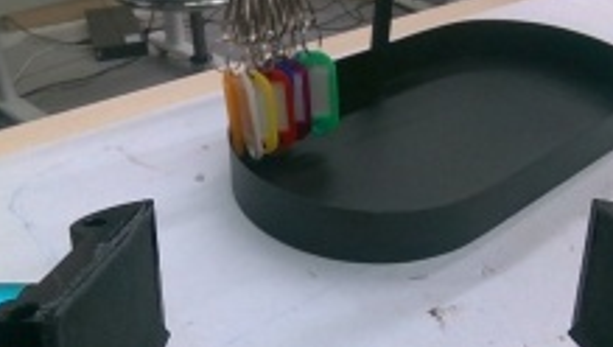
What's the straight distance from the spot at [354, 138] over to the spot at [345, 267]? I need it in millimetres. A rough figure will do. Answer: About 120 mm, straight-line.
How far back from the lens is the spot at [536, 270]? I need it in millimetres. A rough figure will do. Answer: It's about 278 mm away.
I'd like the distance from the camera to the spot at [18, 261]. I need it in millimetres. A rough figure will do. Answer: Close to 286 mm.
How far is the spot at [121, 76] from where the picture was taken? I need it in millimetres. A rough figure will do. Answer: Somewhere near 2018 mm.
